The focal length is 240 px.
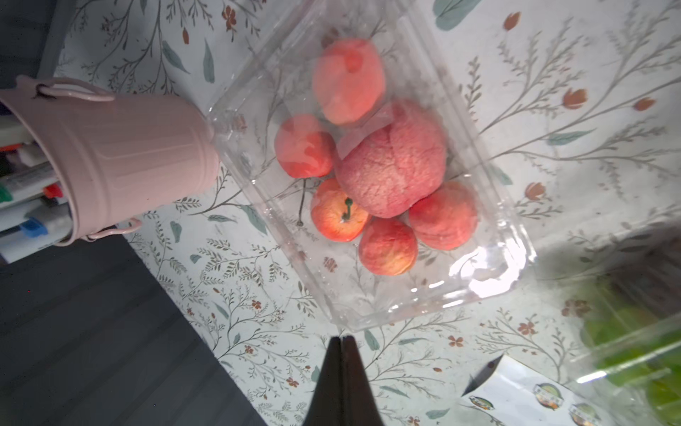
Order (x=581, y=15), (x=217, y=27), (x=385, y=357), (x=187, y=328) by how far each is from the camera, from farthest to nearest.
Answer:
(x=187, y=328), (x=385, y=357), (x=217, y=27), (x=581, y=15)

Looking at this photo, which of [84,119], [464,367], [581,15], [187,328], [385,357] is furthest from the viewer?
[187,328]

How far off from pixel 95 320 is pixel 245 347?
227 mm

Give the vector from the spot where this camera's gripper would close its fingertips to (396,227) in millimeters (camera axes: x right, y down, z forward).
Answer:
(40, -40, 75)

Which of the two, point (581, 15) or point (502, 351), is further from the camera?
point (502, 351)

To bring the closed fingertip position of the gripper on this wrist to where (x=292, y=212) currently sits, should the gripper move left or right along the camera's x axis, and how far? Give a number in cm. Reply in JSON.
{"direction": "left", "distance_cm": 4.8}

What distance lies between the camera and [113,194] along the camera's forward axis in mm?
175

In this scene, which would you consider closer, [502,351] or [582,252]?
[582,252]

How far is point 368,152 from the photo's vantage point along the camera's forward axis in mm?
134

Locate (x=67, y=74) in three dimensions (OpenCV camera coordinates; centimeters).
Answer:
(-31.3, -14.8, 27.3)

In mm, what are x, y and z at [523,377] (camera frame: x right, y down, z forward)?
(162, 137, 211)

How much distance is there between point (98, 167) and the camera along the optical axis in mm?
164

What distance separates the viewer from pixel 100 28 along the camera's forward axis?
235mm

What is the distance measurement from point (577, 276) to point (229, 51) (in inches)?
12.28

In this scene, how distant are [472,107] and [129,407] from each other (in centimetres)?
55.1

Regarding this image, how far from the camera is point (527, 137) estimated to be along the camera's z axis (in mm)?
153

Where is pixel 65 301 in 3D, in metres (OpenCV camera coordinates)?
(-0.390, 0.118, 0.337)

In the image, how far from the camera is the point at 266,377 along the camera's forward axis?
0.36 m

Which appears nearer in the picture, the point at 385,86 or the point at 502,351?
the point at 385,86

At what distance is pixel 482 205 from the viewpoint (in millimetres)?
176

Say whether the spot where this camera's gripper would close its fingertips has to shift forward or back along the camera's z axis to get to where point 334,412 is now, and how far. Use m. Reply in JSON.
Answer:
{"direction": "back", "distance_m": 0.035}

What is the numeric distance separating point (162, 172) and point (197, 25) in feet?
0.39

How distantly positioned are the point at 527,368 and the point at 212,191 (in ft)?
1.13

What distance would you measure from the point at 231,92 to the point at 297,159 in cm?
10.3

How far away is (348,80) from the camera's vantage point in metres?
0.14

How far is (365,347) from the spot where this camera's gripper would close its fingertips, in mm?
196

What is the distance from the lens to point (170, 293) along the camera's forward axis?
1.197ft
